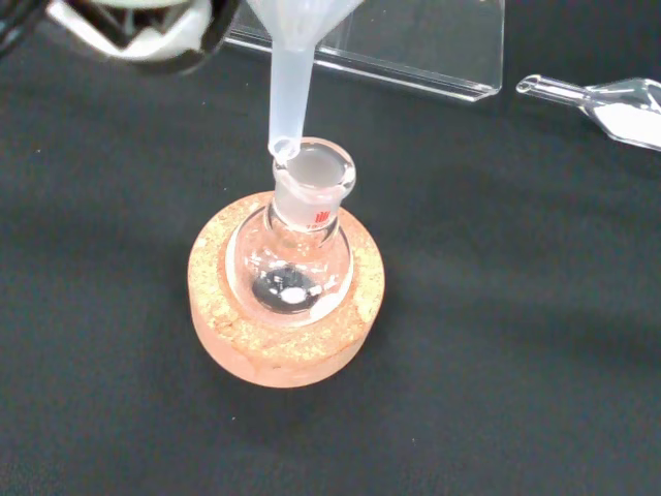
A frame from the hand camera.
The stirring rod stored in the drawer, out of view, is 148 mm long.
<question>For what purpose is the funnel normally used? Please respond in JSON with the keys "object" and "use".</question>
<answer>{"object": "funnel", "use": "Guiding liquids or powders into a narrow opening without spilling."}</answer>
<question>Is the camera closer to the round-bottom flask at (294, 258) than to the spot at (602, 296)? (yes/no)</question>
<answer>yes</answer>
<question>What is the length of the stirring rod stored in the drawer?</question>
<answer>The stirring rod stored in the drawer is 148 mm long.</answer>
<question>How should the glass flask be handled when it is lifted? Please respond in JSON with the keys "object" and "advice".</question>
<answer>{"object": "glass flask", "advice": "Grip it gently but securely by the neck, keep it upright, and avoid knocking it, as glass is fragile."}</answer>
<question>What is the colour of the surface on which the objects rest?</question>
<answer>Black</answer>
